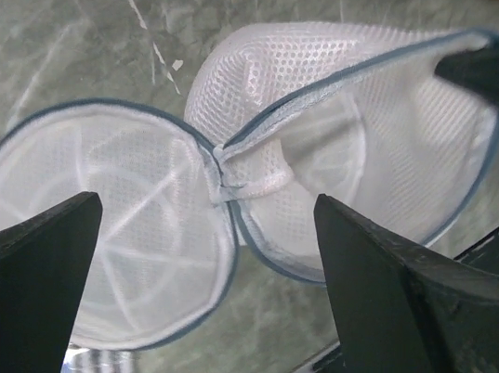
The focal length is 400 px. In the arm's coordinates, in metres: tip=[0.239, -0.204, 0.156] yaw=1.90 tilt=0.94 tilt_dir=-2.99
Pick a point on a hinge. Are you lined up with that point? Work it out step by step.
Hinge: pixel (229, 193)
Where the gripper would land, going straight down: (177, 187)
Offset right in the image ≈ 0.026 m
Offset up in the image ≈ -0.001 m
Image right, in the arm's axes = (cos(yaw), sin(yaw)) = (cos(1.90), sin(1.90)) = (-0.323, 0.946)
Image up, in the arm's axes = (-sin(yaw), cos(yaw)) = (-0.946, -0.323)
Move = offset right × image right + offset up × image up = 0.026 × (-0.323, 0.946) + (-0.001) × (-0.946, -0.323) = (-0.007, 0.025) m
New position = tip + move = (0.239, -0.204) + (-0.007, 0.025) = (0.232, -0.179) m
Distance to move = √((-0.007)² + 0.025²) = 0.026 m
Lined up (within 0.02 m)? 0.026 ≥ 0.02, so no
